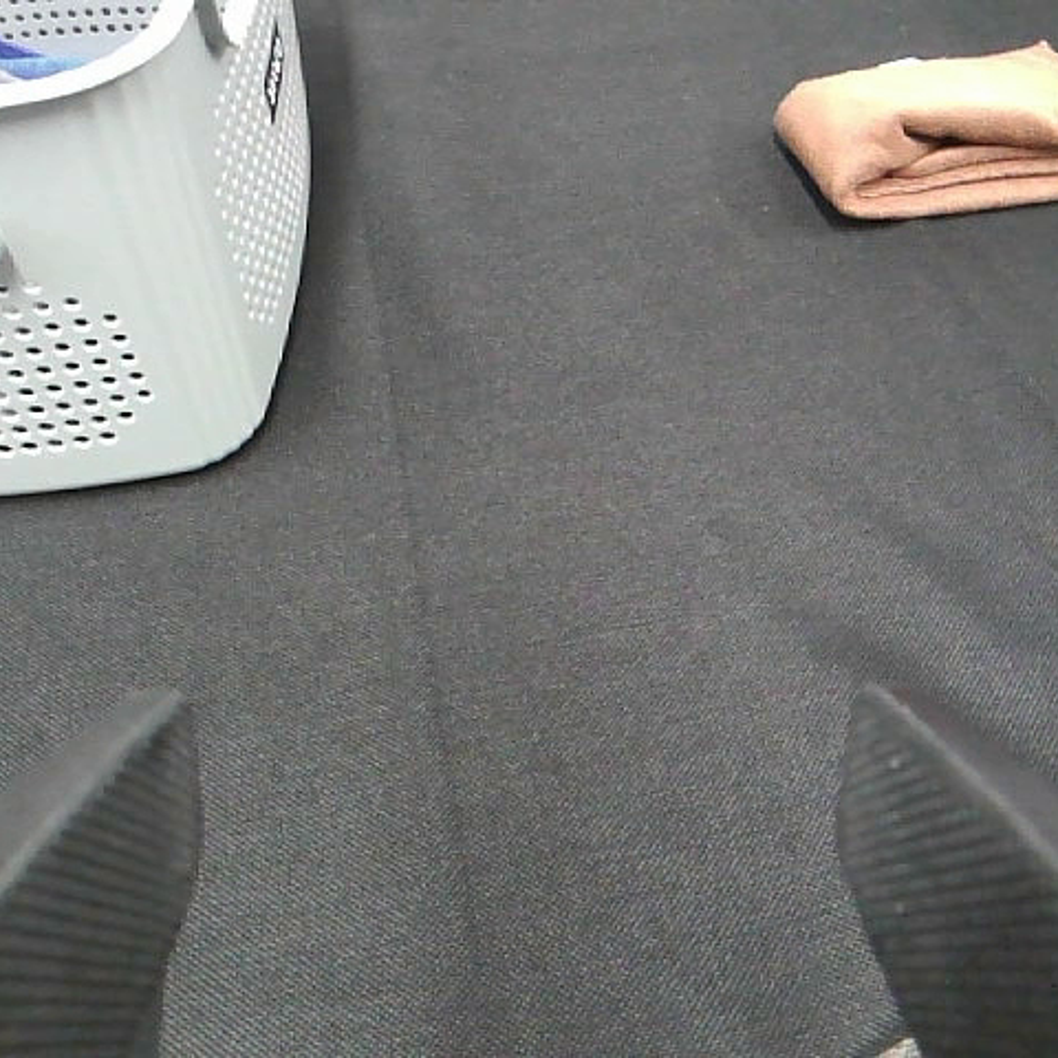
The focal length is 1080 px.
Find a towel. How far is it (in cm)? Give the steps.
Position in the image: (911, 137)
Edge pixels: (952, 58), (972, 211)
Span in pixels = sqrt((972 - 952)^2 + (211 - 58)^2) = 154 px
Physical span: about 8.0 cm
Distance from the camera = focal length * physical span / span in pixels = 1080 * 8.0 / 154 = 56.1 cm
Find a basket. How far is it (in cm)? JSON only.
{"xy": [122, 192], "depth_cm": 36.4}
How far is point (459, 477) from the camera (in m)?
0.467
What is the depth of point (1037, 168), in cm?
56.7
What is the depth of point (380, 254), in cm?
56.7
